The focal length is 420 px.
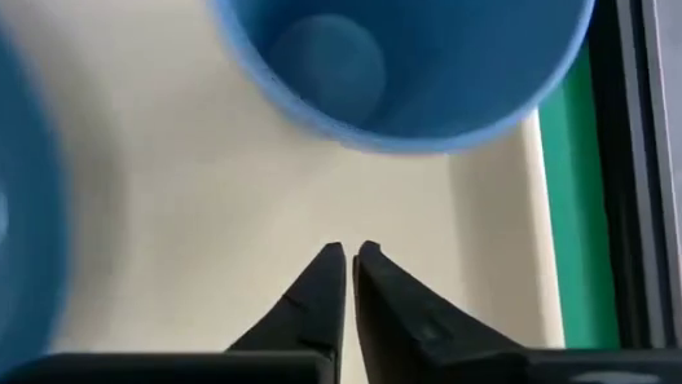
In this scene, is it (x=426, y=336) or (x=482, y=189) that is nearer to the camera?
(x=426, y=336)

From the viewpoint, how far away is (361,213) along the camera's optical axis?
0.205m

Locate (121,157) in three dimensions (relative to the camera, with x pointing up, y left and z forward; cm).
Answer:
(1.6, 9.9, 18.4)

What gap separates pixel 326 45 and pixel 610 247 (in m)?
0.176

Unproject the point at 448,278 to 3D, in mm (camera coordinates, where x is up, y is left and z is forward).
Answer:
(-43, -53, 211)

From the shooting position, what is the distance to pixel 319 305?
0.071m

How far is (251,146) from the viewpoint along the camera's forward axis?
19.7 centimetres

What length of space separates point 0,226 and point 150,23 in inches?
4.27

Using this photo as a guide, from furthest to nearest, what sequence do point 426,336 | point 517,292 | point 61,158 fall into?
point 517,292, point 61,158, point 426,336

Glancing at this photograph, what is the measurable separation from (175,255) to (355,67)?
0.118m

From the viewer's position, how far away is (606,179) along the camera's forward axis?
0.224 metres

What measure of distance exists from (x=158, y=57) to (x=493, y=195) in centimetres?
17.5

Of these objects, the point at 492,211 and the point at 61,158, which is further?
the point at 492,211

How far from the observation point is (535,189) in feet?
0.706

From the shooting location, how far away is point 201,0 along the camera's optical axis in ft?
0.644

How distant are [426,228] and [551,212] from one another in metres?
0.065

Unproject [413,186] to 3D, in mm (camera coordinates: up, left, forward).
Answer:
(3, -35, 211)

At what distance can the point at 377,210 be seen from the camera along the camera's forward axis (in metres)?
0.206

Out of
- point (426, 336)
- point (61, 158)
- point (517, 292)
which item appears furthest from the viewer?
point (517, 292)

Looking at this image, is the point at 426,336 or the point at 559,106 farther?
the point at 559,106

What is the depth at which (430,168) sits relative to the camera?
213mm

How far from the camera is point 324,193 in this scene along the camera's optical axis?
0.203 metres

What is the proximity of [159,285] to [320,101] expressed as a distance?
11.0cm
